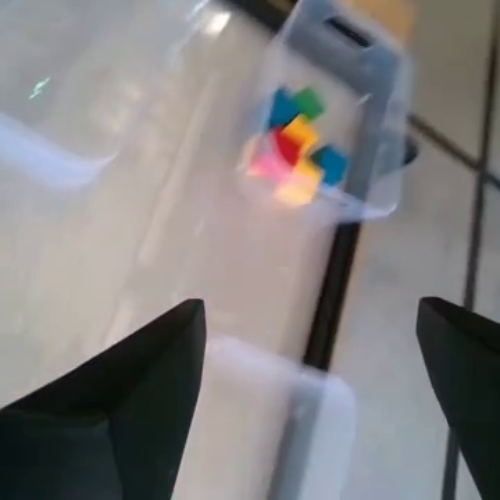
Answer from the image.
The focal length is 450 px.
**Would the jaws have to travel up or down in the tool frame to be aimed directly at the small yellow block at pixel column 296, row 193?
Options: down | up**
down

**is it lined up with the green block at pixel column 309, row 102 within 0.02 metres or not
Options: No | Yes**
No

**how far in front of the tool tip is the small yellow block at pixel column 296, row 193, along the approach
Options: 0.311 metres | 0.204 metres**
0.311 metres

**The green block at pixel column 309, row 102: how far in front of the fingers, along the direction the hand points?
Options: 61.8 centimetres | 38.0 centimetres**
38.0 centimetres

